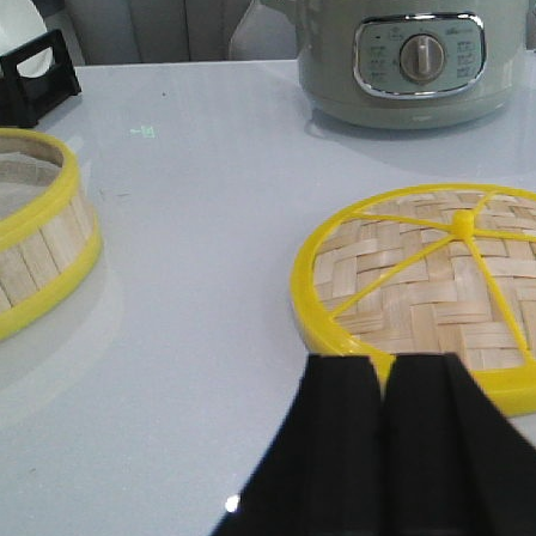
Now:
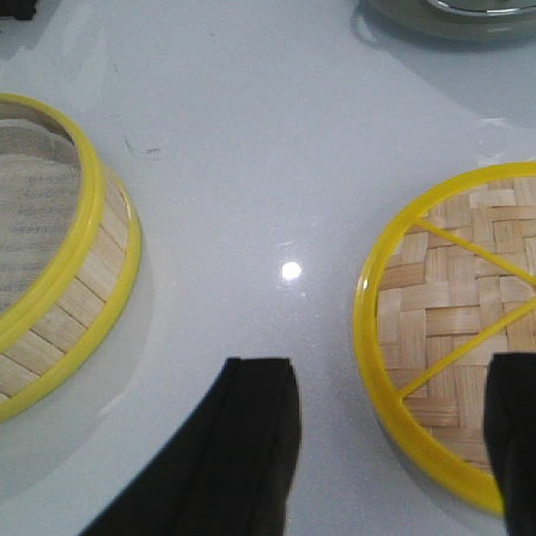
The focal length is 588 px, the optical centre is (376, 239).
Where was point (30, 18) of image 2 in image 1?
[31, 128]
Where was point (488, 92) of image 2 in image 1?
[415, 159]
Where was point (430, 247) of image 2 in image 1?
[362, 225]
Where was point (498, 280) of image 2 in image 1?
[418, 232]
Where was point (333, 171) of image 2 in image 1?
[282, 204]
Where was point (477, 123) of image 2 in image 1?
[406, 175]
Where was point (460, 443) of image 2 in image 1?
[385, 341]
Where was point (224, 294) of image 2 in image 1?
[173, 278]
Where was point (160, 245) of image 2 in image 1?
[119, 250]
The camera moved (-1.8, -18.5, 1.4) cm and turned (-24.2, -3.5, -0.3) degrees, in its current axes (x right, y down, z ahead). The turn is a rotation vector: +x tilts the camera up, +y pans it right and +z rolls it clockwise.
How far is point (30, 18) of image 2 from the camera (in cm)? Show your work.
Same point in image 1: (31, 128)
Lens distortion: small
Corrected for the turn = (31, 128) rotated by (24.2, 3.5, 0.3) degrees = (19, -163)
Shift in y = -163 − 18 = -181 px
Pixels from centre = -163 − 239 = -402 px
Depth = (focal length × move down − pixels from centre × move ahead) / shift = (588 × (-18.5) − (-402) × 1.4) / (-181) = (-10878 − (-562.8)) / (-181) = -10315.2 / (-181) = 57.0 cm
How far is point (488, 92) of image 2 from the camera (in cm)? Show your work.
Same point in image 1: (415, 159)
Lens distortion: small
Corrected for the turn = (415, 159) rotated by (24.2, 3.5, 0.3) degrees = (463, -129)
Shift in y = -129 − 92 = -221 px
Pixels from centre = -129 − 239 = -368 px
Depth = (focal length × move down − pixels from centre × move ahead) / shift = (588 × (-18.5) − (-368) × 1.4) / (-221) = (-10878 − (-515.2)) / (-221) = -10362.8 / (-221) = 46.9 cm
